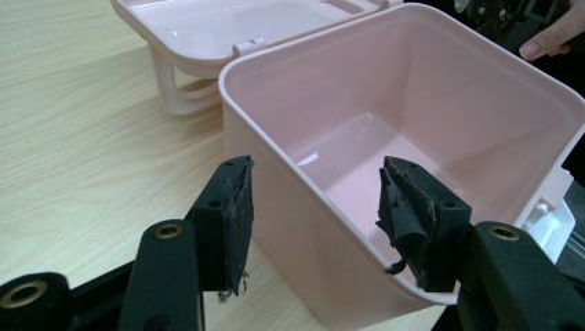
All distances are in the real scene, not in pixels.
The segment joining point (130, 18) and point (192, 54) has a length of 7.4 cm.
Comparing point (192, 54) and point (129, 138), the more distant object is point (129, 138).
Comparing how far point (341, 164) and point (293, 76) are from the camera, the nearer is point (293, 76).
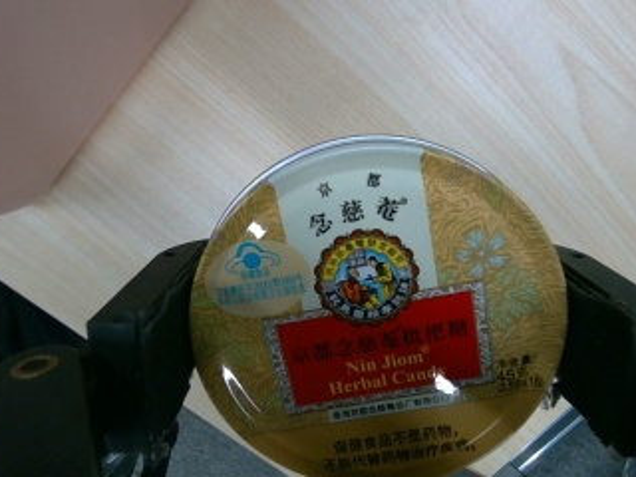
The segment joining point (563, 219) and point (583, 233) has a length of 1.3 cm.
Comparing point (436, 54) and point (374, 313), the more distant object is point (436, 54).
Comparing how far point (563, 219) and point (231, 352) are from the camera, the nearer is point (231, 352).
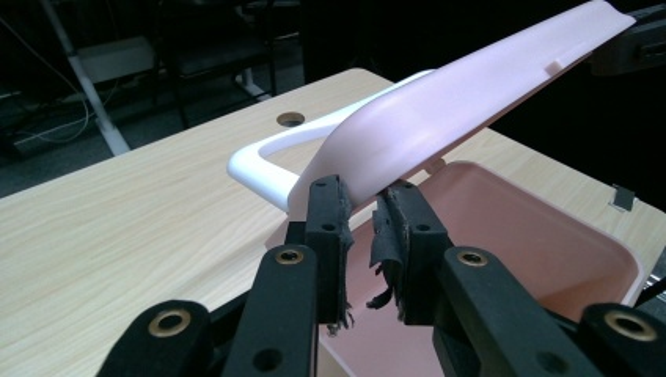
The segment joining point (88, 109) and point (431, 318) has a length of 211.2 cm.
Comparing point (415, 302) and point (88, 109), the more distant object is point (88, 109).
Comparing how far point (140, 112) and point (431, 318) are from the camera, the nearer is point (431, 318).
